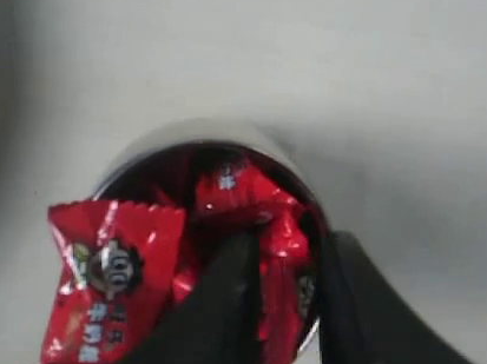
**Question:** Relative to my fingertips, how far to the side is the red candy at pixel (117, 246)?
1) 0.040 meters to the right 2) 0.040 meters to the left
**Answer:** 2

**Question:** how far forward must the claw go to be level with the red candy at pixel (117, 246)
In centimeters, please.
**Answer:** 1.3 centimeters.

